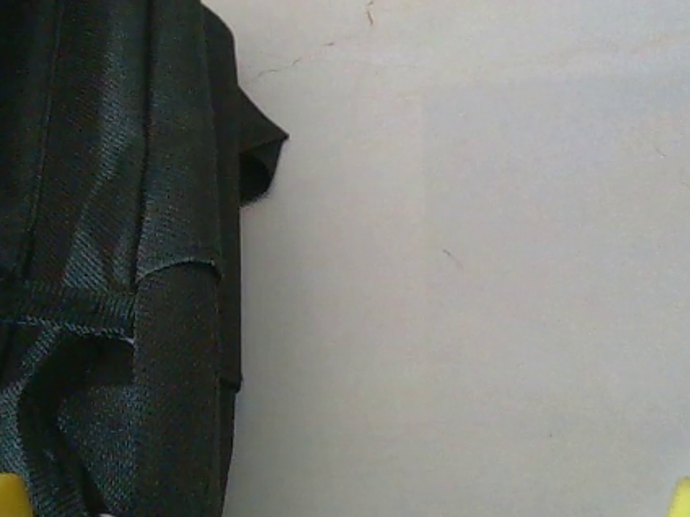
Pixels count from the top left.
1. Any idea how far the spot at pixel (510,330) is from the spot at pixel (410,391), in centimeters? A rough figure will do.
About 4 centimeters
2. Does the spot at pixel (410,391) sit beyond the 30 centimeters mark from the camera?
No
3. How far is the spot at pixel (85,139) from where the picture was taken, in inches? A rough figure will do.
About 6 inches
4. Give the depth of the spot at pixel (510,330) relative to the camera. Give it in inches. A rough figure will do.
About 8 inches
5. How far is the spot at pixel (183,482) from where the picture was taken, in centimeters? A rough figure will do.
About 11 centimeters
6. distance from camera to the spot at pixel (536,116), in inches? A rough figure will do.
About 10 inches
